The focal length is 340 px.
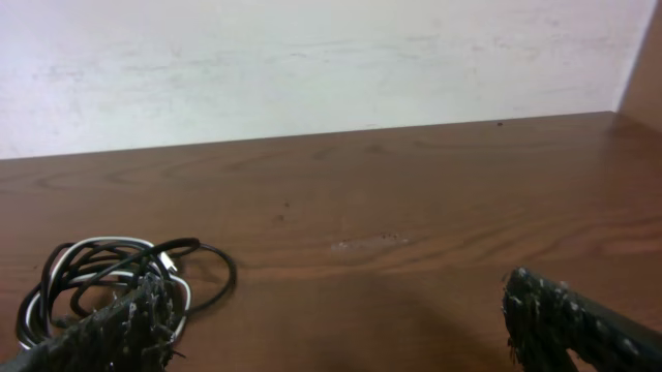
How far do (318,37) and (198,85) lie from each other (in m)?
0.21

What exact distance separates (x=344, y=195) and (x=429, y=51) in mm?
292

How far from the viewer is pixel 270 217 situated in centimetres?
40.5

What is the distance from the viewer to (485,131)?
0.57 metres

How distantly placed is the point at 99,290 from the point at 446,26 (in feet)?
1.89

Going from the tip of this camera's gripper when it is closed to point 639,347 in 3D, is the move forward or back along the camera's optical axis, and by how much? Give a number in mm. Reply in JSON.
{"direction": "back", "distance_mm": 39}

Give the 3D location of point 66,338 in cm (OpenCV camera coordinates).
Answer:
(-5.0, 3.0, 6.4)

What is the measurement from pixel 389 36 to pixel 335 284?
402mm

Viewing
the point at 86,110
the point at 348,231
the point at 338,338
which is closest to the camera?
the point at 338,338

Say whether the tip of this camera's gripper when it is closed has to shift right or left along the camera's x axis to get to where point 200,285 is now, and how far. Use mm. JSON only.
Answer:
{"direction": "left", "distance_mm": 122}

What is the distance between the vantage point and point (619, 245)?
328mm

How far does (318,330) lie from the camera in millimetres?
272

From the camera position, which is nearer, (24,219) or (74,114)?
(24,219)

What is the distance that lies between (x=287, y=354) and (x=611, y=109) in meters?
0.71

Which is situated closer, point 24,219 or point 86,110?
point 24,219

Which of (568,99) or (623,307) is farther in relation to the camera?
(568,99)

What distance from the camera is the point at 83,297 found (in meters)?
0.32

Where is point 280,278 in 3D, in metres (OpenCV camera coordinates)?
(-0.045, 0.090, 0.321)

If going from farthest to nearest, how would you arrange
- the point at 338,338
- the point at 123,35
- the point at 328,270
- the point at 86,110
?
the point at 86,110 > the point at 123,35 > the point at 328,270 > the point at 338,338

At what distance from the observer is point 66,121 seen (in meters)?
0.58

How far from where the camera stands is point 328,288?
12.12 inches

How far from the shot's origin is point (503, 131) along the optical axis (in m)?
0.57

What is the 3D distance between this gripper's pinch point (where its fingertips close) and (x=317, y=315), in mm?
204

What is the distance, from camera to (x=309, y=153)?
1.782ft

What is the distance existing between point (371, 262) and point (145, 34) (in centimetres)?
48.3

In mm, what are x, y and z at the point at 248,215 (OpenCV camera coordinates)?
(-97, 38, 412)

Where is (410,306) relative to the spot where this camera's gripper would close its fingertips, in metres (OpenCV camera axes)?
(0.070, 0.069, 0.191)
